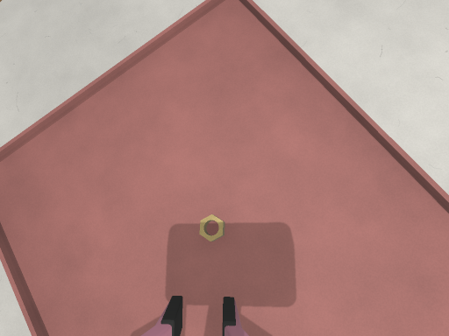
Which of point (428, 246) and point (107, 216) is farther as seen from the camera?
point (107, 216)

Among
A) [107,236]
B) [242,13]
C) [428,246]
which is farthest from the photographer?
[242,13]

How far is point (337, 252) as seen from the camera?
15.0 cm

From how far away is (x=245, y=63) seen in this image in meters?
0.185

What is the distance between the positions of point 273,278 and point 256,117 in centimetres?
9.3

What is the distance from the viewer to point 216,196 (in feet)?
0.546

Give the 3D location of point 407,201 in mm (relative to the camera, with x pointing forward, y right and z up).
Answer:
(151, 97, -18)

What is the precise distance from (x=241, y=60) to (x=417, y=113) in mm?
109

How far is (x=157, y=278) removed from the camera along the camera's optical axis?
0.160 metres

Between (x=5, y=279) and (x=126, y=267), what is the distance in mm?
81

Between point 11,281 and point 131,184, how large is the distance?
0.283 ft

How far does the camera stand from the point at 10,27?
0.749 ft

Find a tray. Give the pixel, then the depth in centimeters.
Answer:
(236,160), 17.0 centimeters

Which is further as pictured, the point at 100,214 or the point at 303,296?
the point at 100,214

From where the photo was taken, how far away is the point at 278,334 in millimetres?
145

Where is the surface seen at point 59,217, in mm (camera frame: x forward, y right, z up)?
(178, -103, -31)

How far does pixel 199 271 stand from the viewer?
0.158m

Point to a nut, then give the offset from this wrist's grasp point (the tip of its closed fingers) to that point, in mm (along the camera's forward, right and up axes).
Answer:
(205,225), offset (19, 0, 39)

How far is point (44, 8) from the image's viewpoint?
228 mm
